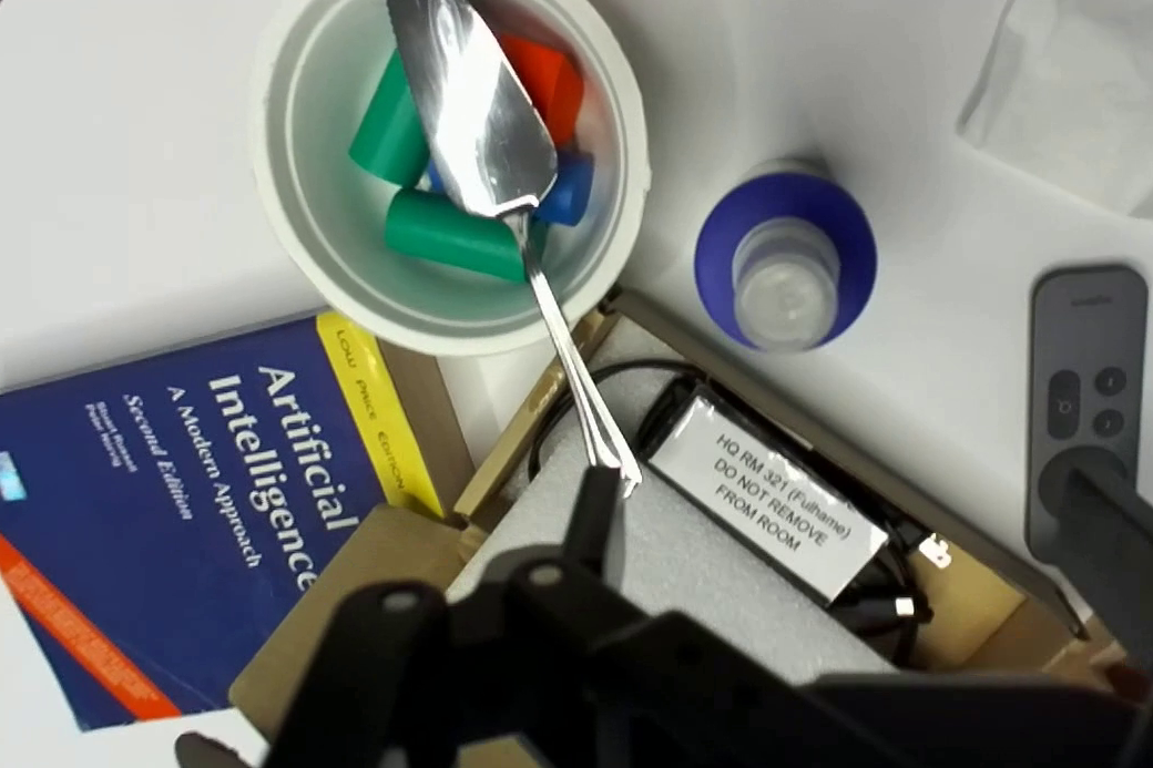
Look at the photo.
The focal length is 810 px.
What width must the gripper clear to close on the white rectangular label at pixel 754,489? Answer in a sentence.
For the white rectangular label at pixel 754,489, the width is 1.6in.
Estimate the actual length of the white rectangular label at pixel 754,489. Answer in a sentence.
The actual length of the white rectangular label at pixel 754,489 is close to 4.0in.
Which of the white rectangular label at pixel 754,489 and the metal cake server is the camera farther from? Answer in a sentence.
Between the white rectangular label at pixel 754,489 and the metal cake server, the object deeper in the scene is the white rectangular label.
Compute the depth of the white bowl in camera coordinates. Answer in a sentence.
The image puts the white bowl at a depth of 13.1in.
